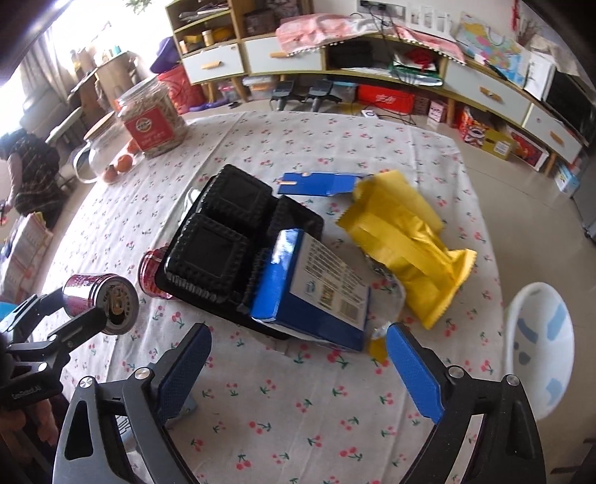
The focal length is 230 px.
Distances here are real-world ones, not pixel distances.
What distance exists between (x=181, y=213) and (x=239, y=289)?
0.182 metres

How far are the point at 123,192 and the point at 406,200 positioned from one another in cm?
44.2

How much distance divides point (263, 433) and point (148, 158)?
0.476 metres

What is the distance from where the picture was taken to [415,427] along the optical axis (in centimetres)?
13.7

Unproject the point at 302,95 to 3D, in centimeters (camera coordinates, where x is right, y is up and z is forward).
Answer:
(1.3, 79.8, 88.8)

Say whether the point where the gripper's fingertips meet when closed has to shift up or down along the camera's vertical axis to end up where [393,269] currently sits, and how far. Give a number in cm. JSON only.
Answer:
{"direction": "up", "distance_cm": 3.1}

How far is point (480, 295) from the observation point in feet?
0.604

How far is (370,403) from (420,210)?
0.587 feet

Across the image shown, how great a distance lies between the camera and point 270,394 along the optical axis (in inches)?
6.56

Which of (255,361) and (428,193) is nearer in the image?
(255,361)

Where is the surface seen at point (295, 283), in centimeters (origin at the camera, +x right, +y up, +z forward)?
(-0.2, -1.1, 12.5)

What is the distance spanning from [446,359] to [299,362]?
0.131m

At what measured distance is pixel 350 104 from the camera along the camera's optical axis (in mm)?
928

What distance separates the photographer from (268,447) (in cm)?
14.3

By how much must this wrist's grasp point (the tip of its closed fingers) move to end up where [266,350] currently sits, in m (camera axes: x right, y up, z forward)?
(-0.029, -0.039, 0.055)

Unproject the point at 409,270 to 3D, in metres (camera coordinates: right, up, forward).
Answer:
(0.089, -0.006, 0.171)

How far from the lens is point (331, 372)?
170 mm

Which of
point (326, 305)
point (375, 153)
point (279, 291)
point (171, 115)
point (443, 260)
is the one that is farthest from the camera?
point (171, 115)

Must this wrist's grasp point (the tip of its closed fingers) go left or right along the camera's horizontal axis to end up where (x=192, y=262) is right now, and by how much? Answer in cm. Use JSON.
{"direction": "left", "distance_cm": 6.6}

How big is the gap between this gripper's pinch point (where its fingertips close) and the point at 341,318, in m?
0.034

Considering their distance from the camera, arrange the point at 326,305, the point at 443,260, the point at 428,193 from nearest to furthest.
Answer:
the point at 326,305 < the point at 443,260 < the point at 428,193

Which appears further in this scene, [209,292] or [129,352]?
[129,352]

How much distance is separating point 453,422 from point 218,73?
1.413 m

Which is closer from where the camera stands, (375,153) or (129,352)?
(129,352)

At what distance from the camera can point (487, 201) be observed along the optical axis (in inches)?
24.20

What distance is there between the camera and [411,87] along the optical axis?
0.771 m

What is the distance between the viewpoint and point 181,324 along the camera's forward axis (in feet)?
0.661
